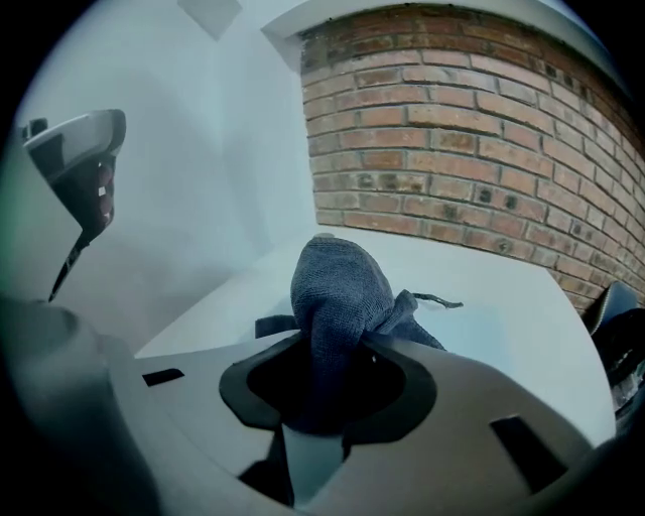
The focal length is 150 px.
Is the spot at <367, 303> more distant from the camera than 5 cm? Yes.
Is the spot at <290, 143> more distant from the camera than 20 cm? Yes.
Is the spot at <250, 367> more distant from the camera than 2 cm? Yes.
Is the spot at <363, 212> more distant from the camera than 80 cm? No.
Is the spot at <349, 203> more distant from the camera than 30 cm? Yes.
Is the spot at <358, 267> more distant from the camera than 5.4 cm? Yes.
